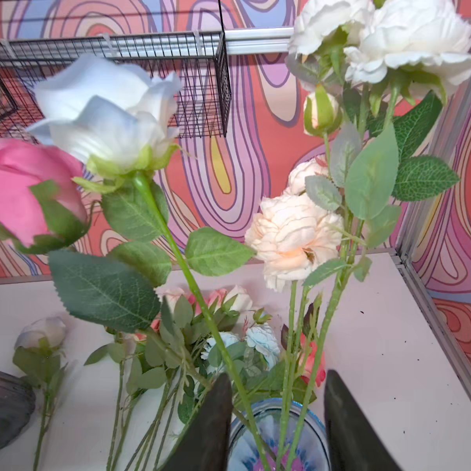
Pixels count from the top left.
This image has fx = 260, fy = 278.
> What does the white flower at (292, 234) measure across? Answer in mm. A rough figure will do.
59 mm
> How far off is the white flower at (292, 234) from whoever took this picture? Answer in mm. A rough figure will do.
170 mm
